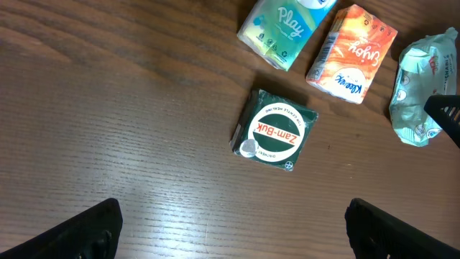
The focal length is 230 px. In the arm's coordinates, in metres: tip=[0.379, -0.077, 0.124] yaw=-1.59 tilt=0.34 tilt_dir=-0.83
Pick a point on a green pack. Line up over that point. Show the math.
Green pack: at (277, 121)
Spot straight below the gripper: (195, 135)
Error right in the picture ≈ 0.069 m
Error up in the picture ≈ 0.016 m
Picture right, in the arm's axes = (cos(yaw), sin(yaw)) = (cos(-1.59), sin(-1.59)) = (-0.019, -1.000)
Picture up, in the arm's axes = (-sin(yaw), cos(yaw)) = (1.000, -0.019)
Move = error right × picture right + error up × picture up = 0.069 × (-0.019, -1.000) + 0.016 × (1.000, -0.019) = (0.015, -0.069) m
New position = tip + move = (0.379, -0.077) + (0.015, -0.069) = (0.394, -0.146) m
Distance to move = √(0.015² + (-0.069)²) = 0.071 m
Lined up already (within 0.02 m)? 0.071 ≥ 0.02, so no
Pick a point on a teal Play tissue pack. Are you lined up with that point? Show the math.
Teal Play tissue pack: at (283, 21)
Spot straight below the gripper: (195, 135)
Error right in the picture ≈ 0.067 m
Error up in the picture ≈ 0.097 m
Picture right, in the arm's axes = (cos(yaw), sin(yaw)) = (cos(-1.59), sin(-1.59)) = (-0.019, -1.000)
Picture up, in the arm's axes = (-sin(yaw), cos(yaw)) = (1.000, -0.019)
Move = error right × picture right + error up × picture up = 0.067 × (-0.019, -1.000) + 0.097 × (1.000, -0.019) = (0.096, -0.069) m
New position = tip + move = (0.379, -0.077) + (0.096, -0.069) = (0.475, -0.146) m
Distance to move = √(0.096² + (-0.069)²) = 0.118 m
Lined up (within 0.02 m)? 0.118 ≥ 0.02, so no
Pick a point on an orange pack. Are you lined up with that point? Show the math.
Orange pack: at (360, 39)
Spot straight below the gripper: (195, 135)
Error right in the picture ≈ 0.141 m
Error up in the picture ≈ 0.089 m
Picture right, in the arm's axes = (cos(yaw), sin(yaw)) = (cos(-1.59), sin(-1.59)) = (-0.019, -1.000)
Picture up, in the arm's axes = (-sin(yaw), cos(yaw)) = (1.000, -0.019)
Move = error right × picture right + error up × picture up = 0.141 × (-0.019, -1.000) + 0.089 × (1.000, -0.019) = (0.086, -0.143) m
New position = tip + move = (0.379, -0.077) + (0.086, -0.143) = (0.465, -0.220) m
Distance to move = √(0.086² + (-0.143)²) = 0.167 m
Lined up (within 0.02 m)? 0.167 ≥ 0.02, so no
